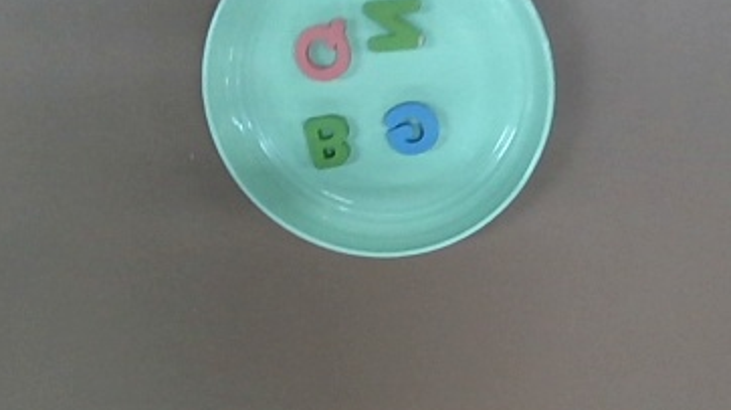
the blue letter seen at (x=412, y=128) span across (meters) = 0.031
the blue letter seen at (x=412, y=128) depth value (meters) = 0.461
